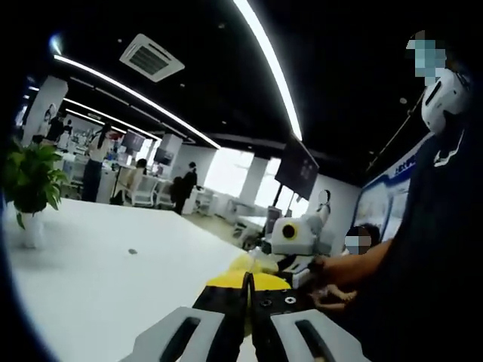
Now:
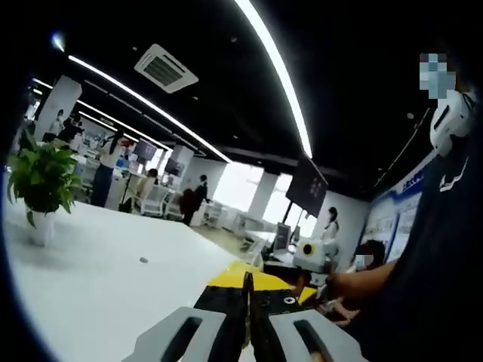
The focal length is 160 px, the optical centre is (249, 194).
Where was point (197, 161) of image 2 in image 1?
[186, 148]
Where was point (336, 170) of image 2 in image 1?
[327, 154]
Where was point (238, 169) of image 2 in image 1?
[228, 154]
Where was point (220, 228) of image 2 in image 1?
[212, 215]
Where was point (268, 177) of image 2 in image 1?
[258, 162]
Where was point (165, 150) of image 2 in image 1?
[154, 140]
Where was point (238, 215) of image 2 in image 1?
[230, 201]
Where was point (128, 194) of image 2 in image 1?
[118, 187]
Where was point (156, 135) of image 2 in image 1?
[144, 125]
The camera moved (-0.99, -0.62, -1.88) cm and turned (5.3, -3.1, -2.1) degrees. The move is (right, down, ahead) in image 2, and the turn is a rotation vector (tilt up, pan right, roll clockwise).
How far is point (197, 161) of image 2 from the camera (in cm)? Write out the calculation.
In image 1: (186, 148)
Lens distortion: too large to triangulate
Depth by eye ≈ 604.1 cm
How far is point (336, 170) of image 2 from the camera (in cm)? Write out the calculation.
In image 1: (327, 154)
Lens distortion: too large to triangulate
Depth by eye ≈ 331.4 cm
